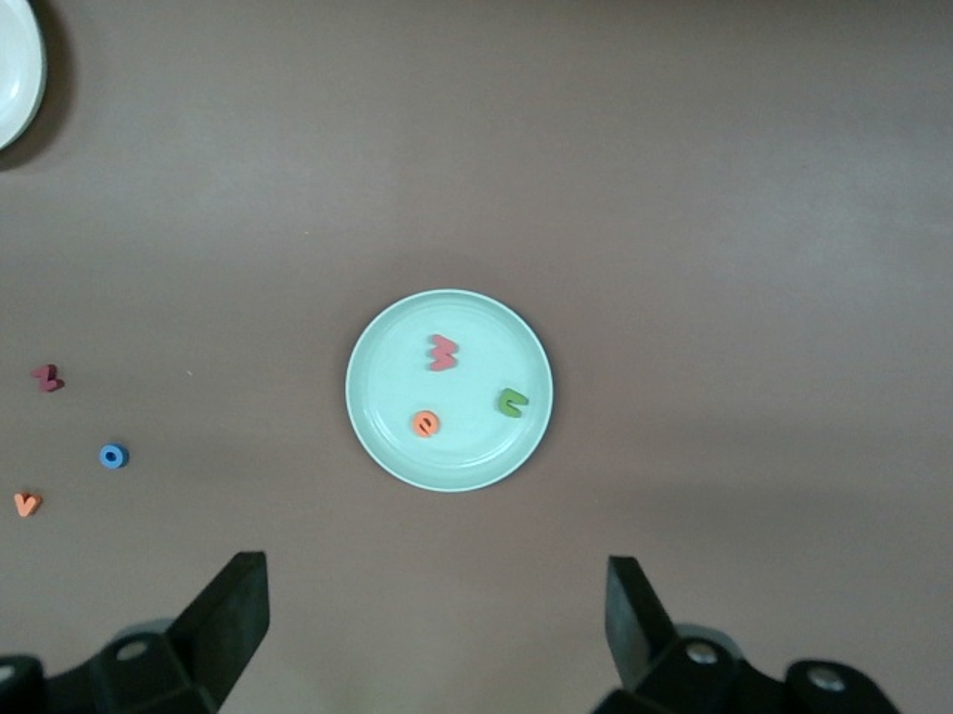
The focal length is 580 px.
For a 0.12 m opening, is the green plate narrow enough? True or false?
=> False.
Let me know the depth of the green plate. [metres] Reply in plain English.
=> That's 0.578 m.
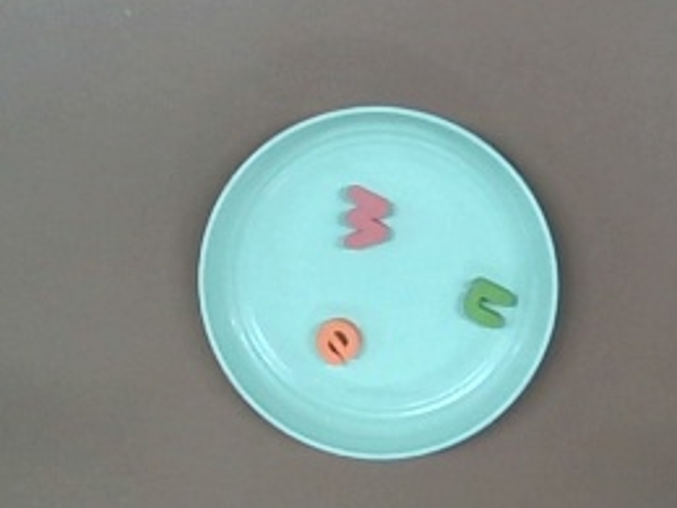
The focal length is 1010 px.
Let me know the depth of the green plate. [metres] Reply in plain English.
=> That's 0.576 m.
